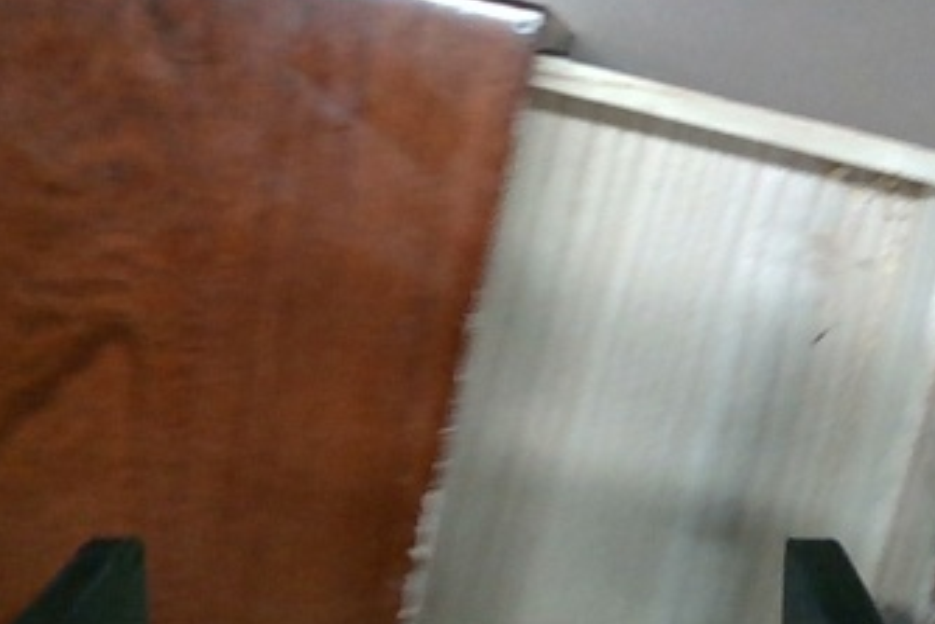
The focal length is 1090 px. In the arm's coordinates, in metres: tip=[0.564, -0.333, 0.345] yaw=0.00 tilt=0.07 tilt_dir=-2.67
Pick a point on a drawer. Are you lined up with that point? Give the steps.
Drawer: at (712, 393)
Spot straight below the gripper: (548, 250)
Error right in the picture ≈ 0.059 m
Error up in the picture ≈ -0.053 m
Picture right, in the arm's axes = (cos(yaw), sin(yaw)) = (cos(0.00), sin(0.00)) = (1.000, 0.000)
Picture up, in the arm's axes = (-sin(yaw), cos(yaw)) = (0.000, 1.000)
Move = error right × picture right + error up × picture up = 0.059 × (1.000, 0.000) + (-0.053) × (0.000, 1.000) = (0.059, -0.053) m
New position = tip + move = (0.564, -0.333) + (0.059, -0.053) = (0.623, -0.386) m
Length of the move = √(0.059² + (-0.053)²) = 0.079 m
Lined up (within 0.02 m)? 0.079 ≥ 0.02, so no
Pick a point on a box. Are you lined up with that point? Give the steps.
Box: at (26, 314)
Spot straight below the gripper: (548, 250)
Error right in the picture ≈ -0.146 m
Error up in the picture ≈ 0.001 m
Picture right, in the arm's axes = (cos(yaw), sin(yaw)) = (cos(0.00), sin(0.00)) = (1.000, 0.000)
Picture up, in the arm's axes = (-sin(yaw), cos(yaw)) = (0.000, 1.000)
Move = error right × picture right + error up × picture up = -0.146 × (1.000, 0.000) + 0.001 × (0.000, 1.000) = (-0.146, 0.001) m
New position = tip + move = (0.564, -0.333) + (-0.146, 0.001) = (0.418, -0.332) m
Length of the move = √((-0.146)² + 0.001²) = 0.146 m
Lined up (within 0.02 m)? 0.146 ≥ 0.02, so no
